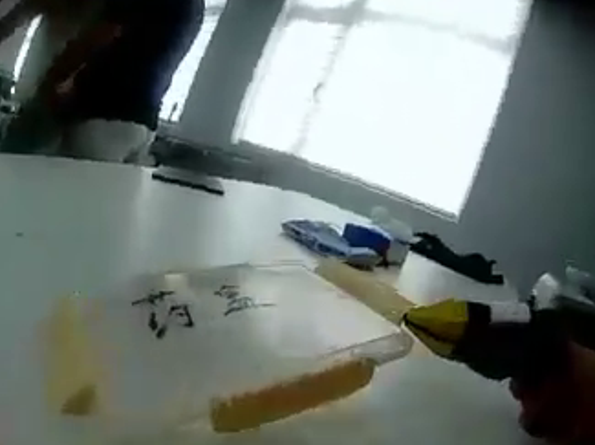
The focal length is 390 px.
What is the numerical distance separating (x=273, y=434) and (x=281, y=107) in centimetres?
289.6

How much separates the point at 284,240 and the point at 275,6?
2944 millimetres

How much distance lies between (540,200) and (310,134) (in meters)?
1.622

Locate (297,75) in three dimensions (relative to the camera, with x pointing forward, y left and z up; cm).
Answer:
(285.2, 3.1, 113.4)

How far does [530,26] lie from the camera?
1936 millimetres

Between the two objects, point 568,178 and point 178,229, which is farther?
point 568,178

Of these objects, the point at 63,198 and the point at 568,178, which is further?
the point at 568,178

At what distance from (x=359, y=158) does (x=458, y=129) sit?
2.238ft

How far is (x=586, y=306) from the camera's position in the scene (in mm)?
260

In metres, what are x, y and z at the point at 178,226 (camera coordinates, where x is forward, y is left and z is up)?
(0.618, 0.196, -0.002)

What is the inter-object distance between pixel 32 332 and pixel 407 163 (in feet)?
7.766

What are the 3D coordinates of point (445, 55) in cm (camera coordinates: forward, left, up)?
(224.7, -91.3, 113.0)

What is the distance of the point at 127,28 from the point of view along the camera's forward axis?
3.321 ft

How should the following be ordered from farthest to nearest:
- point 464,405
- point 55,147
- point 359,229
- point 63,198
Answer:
point 55,147
point 359,229
point 63,198
point 464,405

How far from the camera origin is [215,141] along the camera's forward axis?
3.248 meters

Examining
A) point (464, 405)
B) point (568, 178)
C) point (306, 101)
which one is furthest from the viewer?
point (306, 101)

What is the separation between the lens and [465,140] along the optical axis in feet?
7.117

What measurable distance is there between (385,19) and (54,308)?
2815 millimetres

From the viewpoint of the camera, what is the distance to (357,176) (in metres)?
2.550

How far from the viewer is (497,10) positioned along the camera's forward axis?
2.058m

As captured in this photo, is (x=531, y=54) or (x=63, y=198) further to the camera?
(x=531, y=54)

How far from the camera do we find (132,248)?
1.476 ft

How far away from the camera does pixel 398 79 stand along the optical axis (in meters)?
2.420
